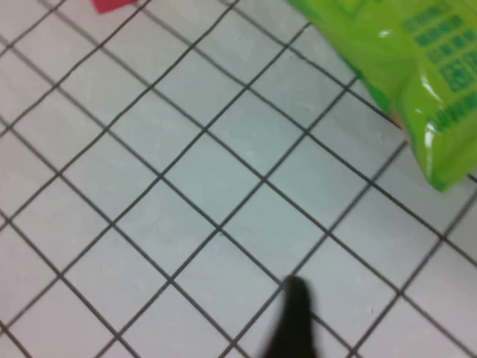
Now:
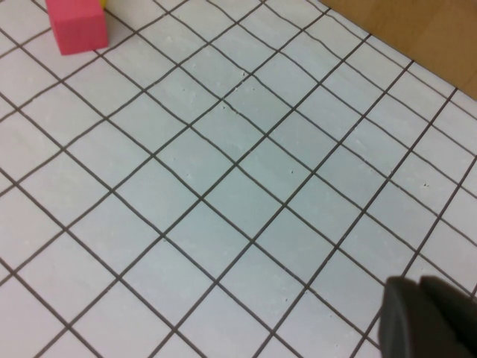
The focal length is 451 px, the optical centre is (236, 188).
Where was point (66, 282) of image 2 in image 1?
[115, 285]
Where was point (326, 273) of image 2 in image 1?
[424, 270]
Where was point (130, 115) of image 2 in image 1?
[178, 80]
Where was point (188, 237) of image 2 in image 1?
[248, 231]
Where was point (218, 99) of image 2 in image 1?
[283, 47]
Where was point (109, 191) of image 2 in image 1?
[158, 177]
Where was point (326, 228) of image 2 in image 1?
[425, 210]
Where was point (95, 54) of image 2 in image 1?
[134, 8]
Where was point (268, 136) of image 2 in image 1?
[348, 89]
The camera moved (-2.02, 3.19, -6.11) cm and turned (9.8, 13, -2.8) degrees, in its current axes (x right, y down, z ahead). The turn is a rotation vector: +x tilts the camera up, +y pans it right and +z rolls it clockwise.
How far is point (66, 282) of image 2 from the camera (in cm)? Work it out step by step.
In image 1: (115, 285)
Lens distortion: small
With the camera's turn undone = (115, 285) rotated by (-9.8, -13, 2.8) degrees = (-23, 374)
Disparity in y = 374 - 282 = 92 px
Pixels from centre = 374 - 188 = 186 px
Depth = (focal length × move down - pixels from centre × move ahead) / disparity = (451 × 3.19 - 186 × (-6.11)) / 92 = (1438.69 - (-1136.46)) / 92 = 2575.15 / 92 = 28.0 cm
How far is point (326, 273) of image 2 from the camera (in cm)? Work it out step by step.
In image 1: (424, 270)
Lens distortion: small
With the camera's turn undone = (424, 270) rotated by (-9.8, -13, 2.8) degrees = (312, 352)
Disparity in y = 352 - 273 = 79 px
Pixels from centre = 352 - 188 = 164 px
Depth = (focal length × move down - pixels from centre × move ahead) / disparity = (451 × 3.19 - 164 × (-6.11)) / 79 = (1438.69 - (-1002.04)) / 79 = 2440.73 / 79 = 30.9 cm
